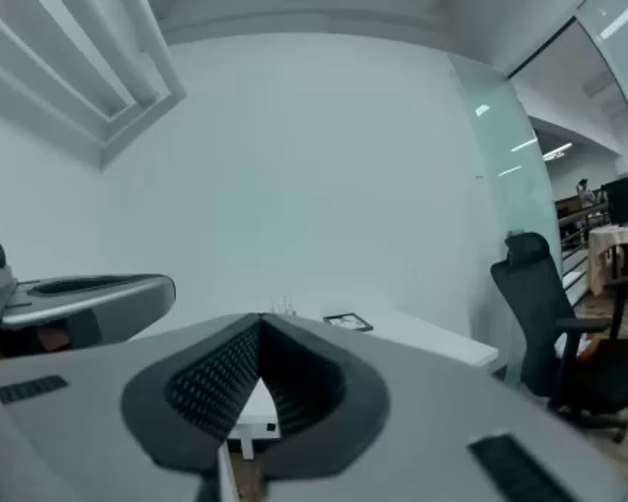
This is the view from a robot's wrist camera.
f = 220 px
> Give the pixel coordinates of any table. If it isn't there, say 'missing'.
(429, 341)
